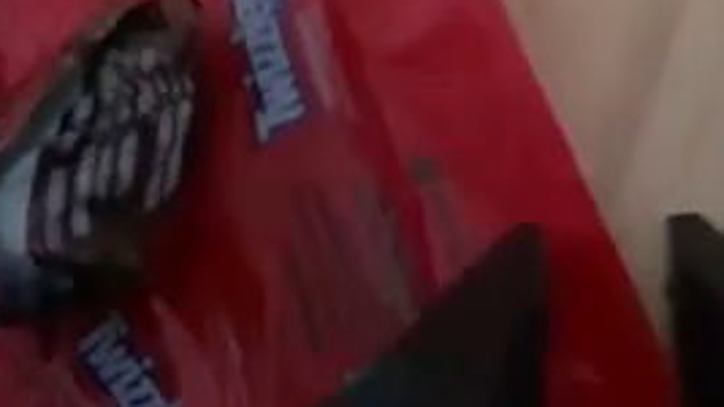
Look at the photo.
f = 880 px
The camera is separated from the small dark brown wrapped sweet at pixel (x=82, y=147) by 10.3 centimetres.
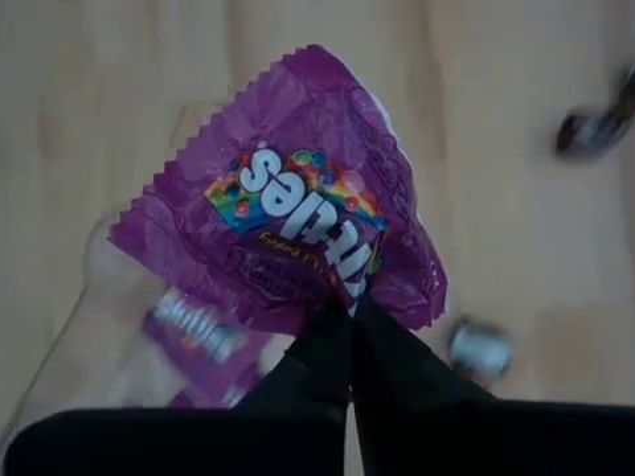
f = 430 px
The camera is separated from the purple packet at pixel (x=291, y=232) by 10.0 centimetres.
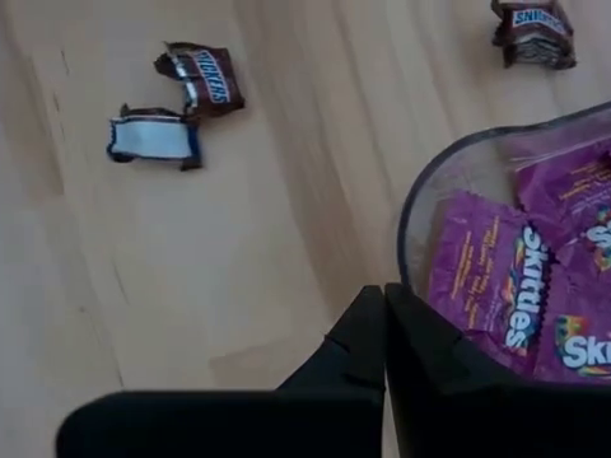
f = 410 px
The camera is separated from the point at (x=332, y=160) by 21.1 centimetres.
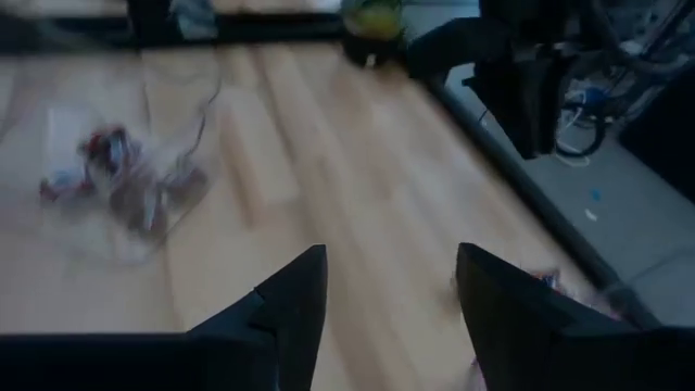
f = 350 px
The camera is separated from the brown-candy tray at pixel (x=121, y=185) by 34.7 centimetres.
